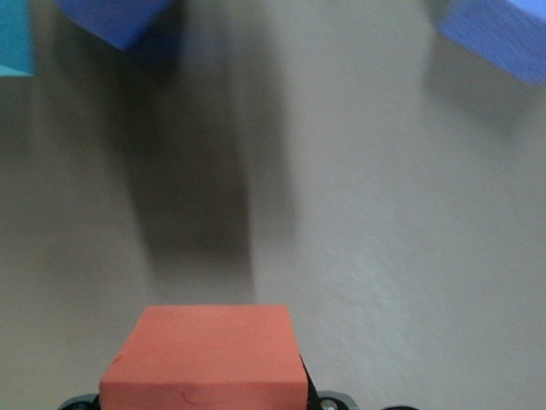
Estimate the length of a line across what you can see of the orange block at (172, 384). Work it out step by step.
Physical span ≈ 5.9 cm
Opposite edges: (100, 384), (306, 384)
Span in the image = 306 − 100 = 206 px
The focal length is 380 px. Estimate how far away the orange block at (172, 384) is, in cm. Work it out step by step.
Depth = focal length × physical span / span in the image = 380 × 5.9 / 206 = 10.9 cm
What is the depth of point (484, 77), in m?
0.21
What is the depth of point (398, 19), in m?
0.21
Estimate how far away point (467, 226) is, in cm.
22.9
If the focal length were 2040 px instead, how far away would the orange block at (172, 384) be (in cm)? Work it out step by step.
Depth = focal length × physical span / span in the image = 2040 × 5.9 / 206 = 58.4 cm
